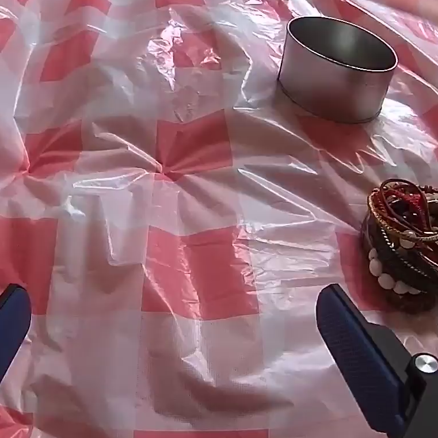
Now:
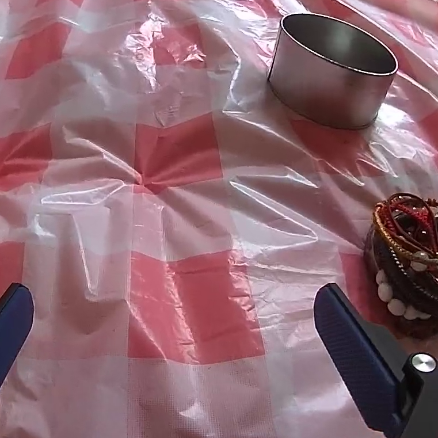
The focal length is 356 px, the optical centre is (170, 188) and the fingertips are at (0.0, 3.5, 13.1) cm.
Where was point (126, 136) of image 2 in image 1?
[149, 130]
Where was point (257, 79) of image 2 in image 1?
[267, 78]
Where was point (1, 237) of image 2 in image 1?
[38, 215]
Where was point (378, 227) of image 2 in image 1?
[370, 209]
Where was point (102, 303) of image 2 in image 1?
[122, 267]
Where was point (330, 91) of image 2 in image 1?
[333, 88]
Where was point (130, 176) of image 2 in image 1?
[152, 166]
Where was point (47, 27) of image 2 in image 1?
[76, 34]
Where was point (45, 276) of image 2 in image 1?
[74, 247]
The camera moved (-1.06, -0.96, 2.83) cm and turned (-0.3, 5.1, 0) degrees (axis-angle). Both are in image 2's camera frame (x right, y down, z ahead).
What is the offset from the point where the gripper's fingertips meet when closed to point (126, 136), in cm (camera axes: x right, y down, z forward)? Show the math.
Match in image 1: (149, 130)
Lens distortion: small
With the camera's turn undone = (149, 130) rotated by (0.3, -5.1, 0) degrees = (117, 128)
Parallax in x = 117 - 126 = -9 px, too small to triangulate
Depth by eye ≈ 23.0 cm
Right of the camera = (x - centre x) × depth / focal length = (126 - 170) × 23.0 / 356 = -2.8 cm
Down from the camera = (y - centre y) × depth / focal length = (136 - 188) × 23.0 / 356 = -3.4 cm
Offset = (right, down, depth) - fingertips = (-2.8, -3.4, 23.0) - (0.0, 3.5, 13.1) = (-2.8, -6.9, 9.9) cm
Between the fingers? no
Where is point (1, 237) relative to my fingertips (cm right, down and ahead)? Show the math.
Match in image 1: (38, 215)
Lens distortion: too large to triangulate
Depth by eye ≈ 16.1 cm
Right of the camera ≈ -8.4 cm
Down from the camera ≈ 2.5 cm
Offset = (right, down, depth) - fingertips = (-8.4, 2.5, 16.1) - (0.0, 3.5, 13.1) = (-8.4, -1.0, 3.0) cm
Between the fingers? no
